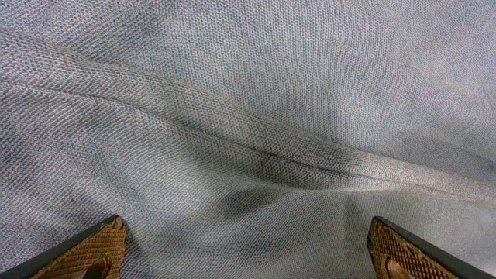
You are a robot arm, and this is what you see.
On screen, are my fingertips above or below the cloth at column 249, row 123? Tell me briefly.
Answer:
In the shot, the fingertips are below the cloth at column 249, row 123.
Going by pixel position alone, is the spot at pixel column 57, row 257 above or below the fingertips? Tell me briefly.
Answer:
The spot at pixel column 57, row 257 appears below the fingertips in the frame.
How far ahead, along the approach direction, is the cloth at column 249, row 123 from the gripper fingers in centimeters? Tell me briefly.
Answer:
The cloth: 3 centimeters.
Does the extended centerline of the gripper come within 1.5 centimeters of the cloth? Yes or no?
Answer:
no
